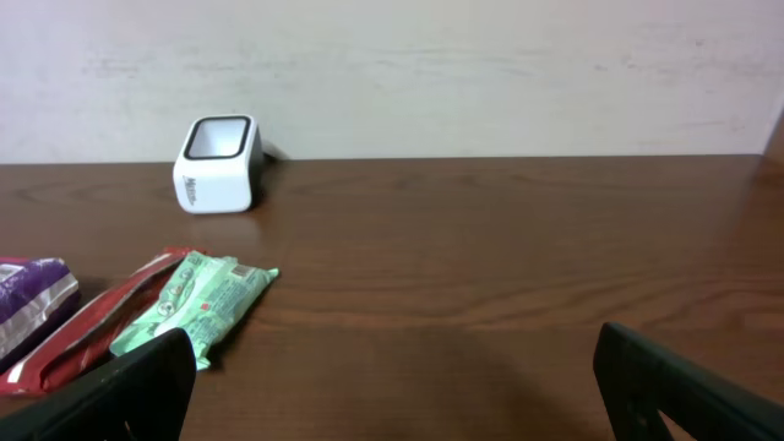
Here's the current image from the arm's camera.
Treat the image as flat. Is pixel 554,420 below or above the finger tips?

below

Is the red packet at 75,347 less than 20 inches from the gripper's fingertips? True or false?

true

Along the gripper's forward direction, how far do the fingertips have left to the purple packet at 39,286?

around 7.3 inches

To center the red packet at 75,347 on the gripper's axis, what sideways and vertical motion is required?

8.5 inches left, 4.8 inches down

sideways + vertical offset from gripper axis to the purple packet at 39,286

10.8 inches left, 4.1 inches down

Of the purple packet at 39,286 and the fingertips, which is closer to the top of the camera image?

the purple packet at 39,286

